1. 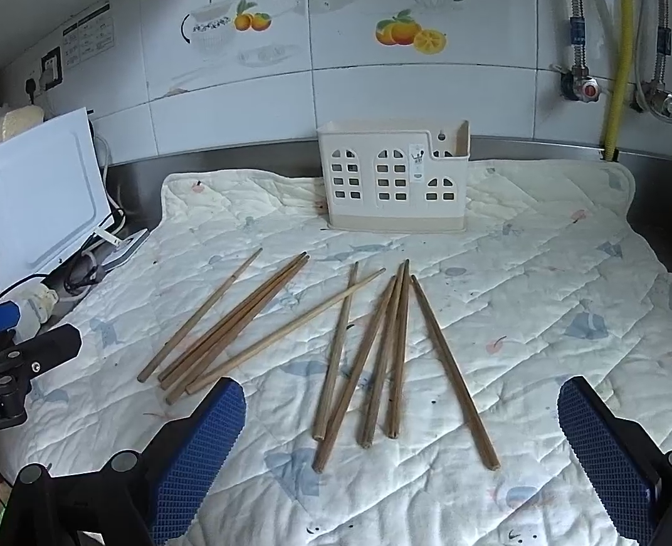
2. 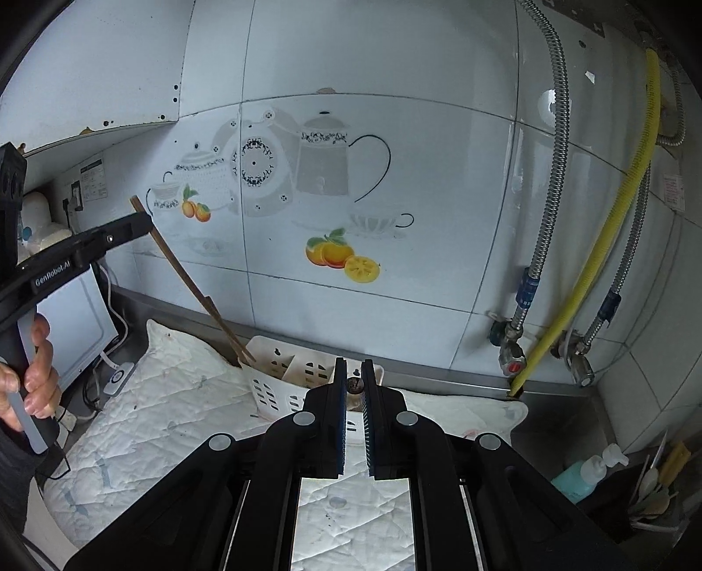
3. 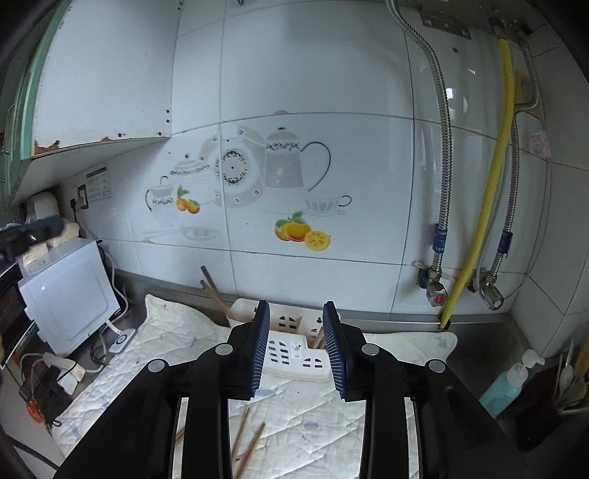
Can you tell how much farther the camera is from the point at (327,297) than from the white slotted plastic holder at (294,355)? 67 mm
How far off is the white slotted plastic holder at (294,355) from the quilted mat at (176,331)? 338 mm
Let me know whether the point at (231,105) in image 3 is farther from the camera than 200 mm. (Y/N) Y
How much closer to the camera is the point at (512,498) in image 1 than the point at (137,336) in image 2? 359 mm
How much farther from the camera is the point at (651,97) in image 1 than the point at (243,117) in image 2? 97 mm
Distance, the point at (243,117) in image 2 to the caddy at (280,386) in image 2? 355 mm
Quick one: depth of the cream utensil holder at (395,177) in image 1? 473 mm
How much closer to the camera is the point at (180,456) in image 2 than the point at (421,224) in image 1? 182 mm
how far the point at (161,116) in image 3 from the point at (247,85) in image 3 185 mm
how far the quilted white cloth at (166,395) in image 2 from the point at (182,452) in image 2 136 mm
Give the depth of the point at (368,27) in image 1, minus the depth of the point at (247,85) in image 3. 161 mm
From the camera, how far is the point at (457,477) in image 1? 210 mm
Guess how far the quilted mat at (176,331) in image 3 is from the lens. 509 mm
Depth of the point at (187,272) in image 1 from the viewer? 483 mm
